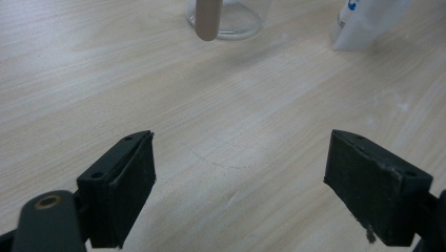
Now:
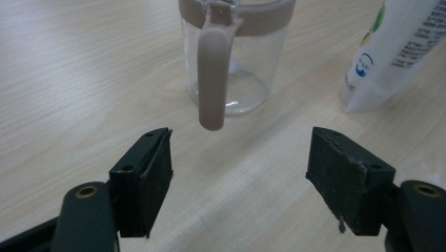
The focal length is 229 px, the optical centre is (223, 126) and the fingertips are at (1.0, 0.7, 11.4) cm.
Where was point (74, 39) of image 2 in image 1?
out of view
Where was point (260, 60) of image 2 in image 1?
out of view
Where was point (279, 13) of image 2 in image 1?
out of view
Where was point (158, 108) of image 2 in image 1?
[155, 26]
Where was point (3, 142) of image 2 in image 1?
out of view
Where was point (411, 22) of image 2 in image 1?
out of view
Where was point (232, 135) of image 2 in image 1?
[225, 54]
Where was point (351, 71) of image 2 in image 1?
[344, 8]
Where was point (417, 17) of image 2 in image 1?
out of view
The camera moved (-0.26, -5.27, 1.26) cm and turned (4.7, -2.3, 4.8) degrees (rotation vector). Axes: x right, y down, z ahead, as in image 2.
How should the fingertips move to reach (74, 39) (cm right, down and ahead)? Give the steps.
In image 1: out of view, so can't triangulate
Depth ≈ 26.7 cm
Right of the camera ≈ -17.6 cm
Down from the camera ≈ -10.3 cm
Offset = (right, down, depth) - fingertips = (-17.6, -10.3, 26.7) - (1.0, 0.7, 11.4) = (-18.6, -11.0, 15.3) cm
If I closed now, would that point be between the fingertips? no
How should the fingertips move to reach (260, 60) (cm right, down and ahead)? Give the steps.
In image 1: out of view, so can't triangulate
Depth ≈ 16.4 cm
Right of the camera = (x - centre x) × depth / focal length = (260 - 223) × 16.4 / 229 = 2.6 cm
Down from the camera = (y - centre y) × depth / focal length = (60 - 126) × 16.4 / 229 = -4.7 cm
Offset = (right, down, depth) - fingertips = (2.6, -4.7, 16.4) - (1.0, 0.7, 11.4) = (1.6, -5.4, 5.0) cm
If I closed now, would that point be between the fingertips? no
